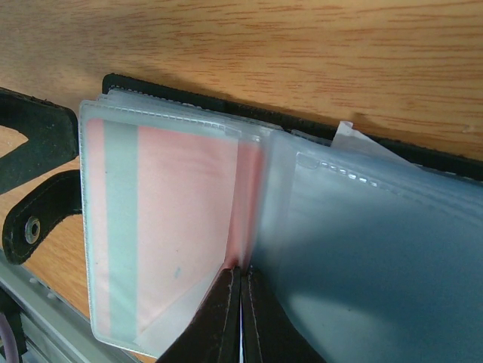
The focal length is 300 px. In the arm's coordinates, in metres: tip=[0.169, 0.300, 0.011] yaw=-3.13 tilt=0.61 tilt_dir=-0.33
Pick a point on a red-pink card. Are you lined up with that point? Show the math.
Red-pink card: pixel (182, 218)
Spot straight below the gripper: (249, 277)
Error right in the image ≈ -0.016 m
Error up in the image ≈ 0.022 m
Image right, in the arm's axes = (cos(yaw), sin(yaw)) = (cos(-3.13), sin(-3.13)) = (-1.000, -0.012)
Image up, in the arm's axes = (-sin(yaw), cos(yaw)) = (0.012, -1.000)
Move = error right × image right + error up × image up = -0.016 × (-1.000, -0.012) + 0.022 × (0.012, -1.000) = (0.016, -0.022) m
New position = tip + move = (0.169, 0.300) + (0.016, -0.022) = (0.185, 0.278) m
Length of the move = √(0.016² + (-0.022)²) = 0.027 m
Lined up (within 0.02 m)? 0.027 ≥ 0.02, so no
